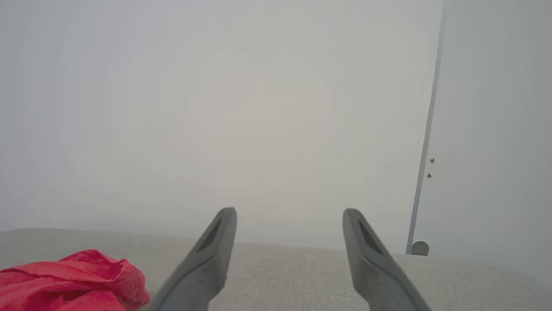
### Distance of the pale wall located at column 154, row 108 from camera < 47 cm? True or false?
False.

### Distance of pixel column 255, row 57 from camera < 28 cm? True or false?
False.

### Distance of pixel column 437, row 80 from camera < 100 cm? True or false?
True.

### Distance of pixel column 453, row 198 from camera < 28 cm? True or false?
False.

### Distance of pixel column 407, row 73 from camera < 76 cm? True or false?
True.

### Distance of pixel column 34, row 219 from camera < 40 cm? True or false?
False.

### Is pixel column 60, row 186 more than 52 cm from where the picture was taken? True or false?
True.

